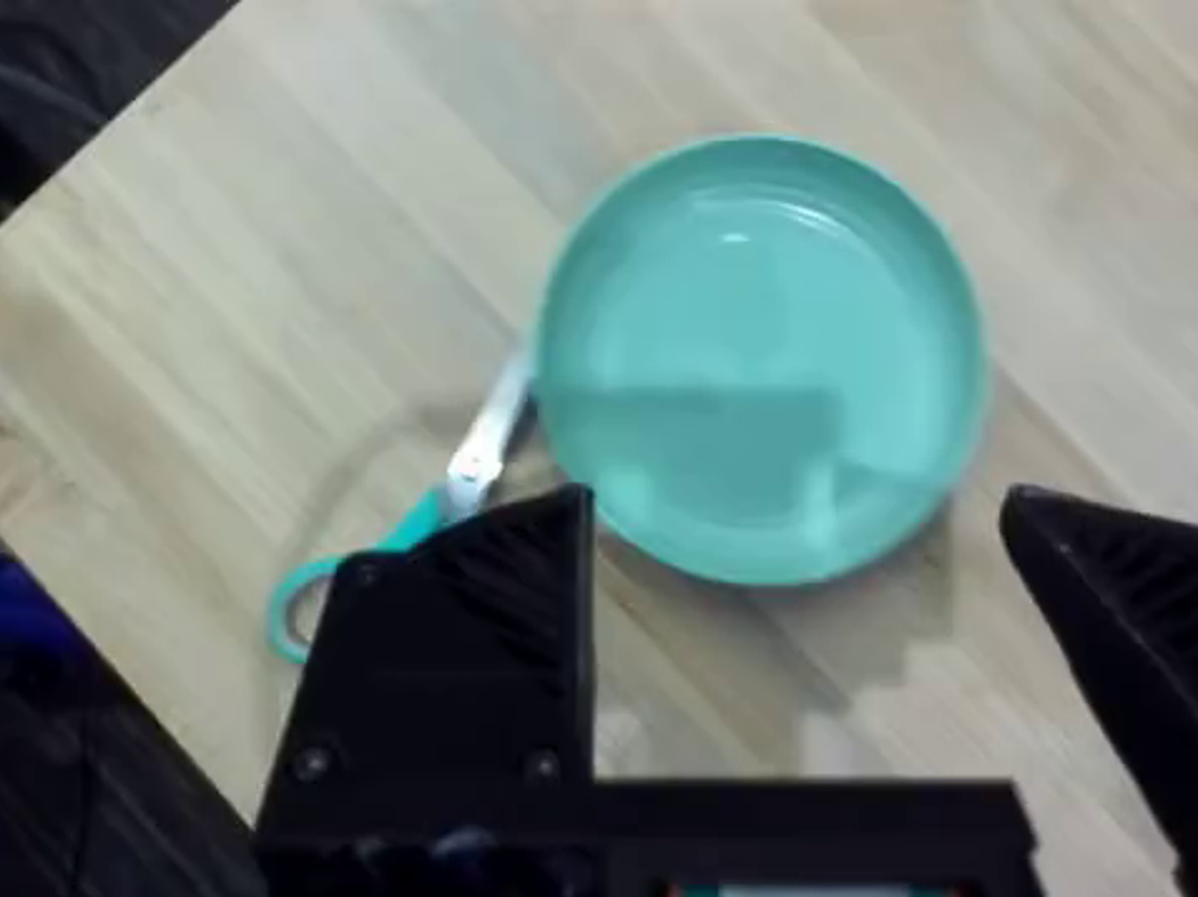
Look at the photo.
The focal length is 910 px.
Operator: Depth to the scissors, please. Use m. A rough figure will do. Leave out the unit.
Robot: 0.38
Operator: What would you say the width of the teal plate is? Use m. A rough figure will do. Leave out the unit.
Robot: 0.18
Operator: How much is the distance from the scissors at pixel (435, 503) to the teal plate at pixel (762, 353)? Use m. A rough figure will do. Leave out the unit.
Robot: 0.15
